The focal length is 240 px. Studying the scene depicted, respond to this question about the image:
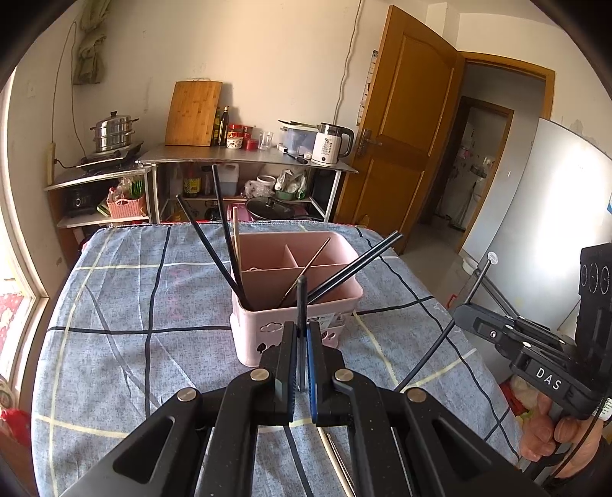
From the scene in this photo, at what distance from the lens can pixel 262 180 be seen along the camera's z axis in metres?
1.550

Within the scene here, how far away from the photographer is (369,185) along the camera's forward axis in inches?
58.48

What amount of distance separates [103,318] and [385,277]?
550 mm

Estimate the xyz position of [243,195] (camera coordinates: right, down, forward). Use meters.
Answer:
(-0.390, -0.471, 1.464)

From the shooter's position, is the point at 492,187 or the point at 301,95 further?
the point at 492,187

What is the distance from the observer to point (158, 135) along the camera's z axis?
3.723 feet

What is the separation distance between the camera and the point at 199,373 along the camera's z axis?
0.833 feet

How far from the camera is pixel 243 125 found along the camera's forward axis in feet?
4.266

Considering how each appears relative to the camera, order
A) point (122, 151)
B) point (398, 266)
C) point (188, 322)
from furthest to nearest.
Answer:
point (122, 151)
point (398, 266)
point (188, 322)

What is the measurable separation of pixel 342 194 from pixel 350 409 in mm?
1525

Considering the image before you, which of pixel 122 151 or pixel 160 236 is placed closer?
pixel 160 236

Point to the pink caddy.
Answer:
[291, 306]

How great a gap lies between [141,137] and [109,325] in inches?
57.73

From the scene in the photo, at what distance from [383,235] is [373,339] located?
162.4 centimetres

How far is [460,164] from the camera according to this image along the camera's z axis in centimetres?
265.7

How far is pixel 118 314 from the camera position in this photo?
27.7 centimetres

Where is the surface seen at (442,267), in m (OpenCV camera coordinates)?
(1.448, -0.006, 2.140)

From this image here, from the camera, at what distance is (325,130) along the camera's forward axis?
110.6 centimetres

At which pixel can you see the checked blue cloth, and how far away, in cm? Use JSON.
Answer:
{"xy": [126, 306], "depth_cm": 29.4}
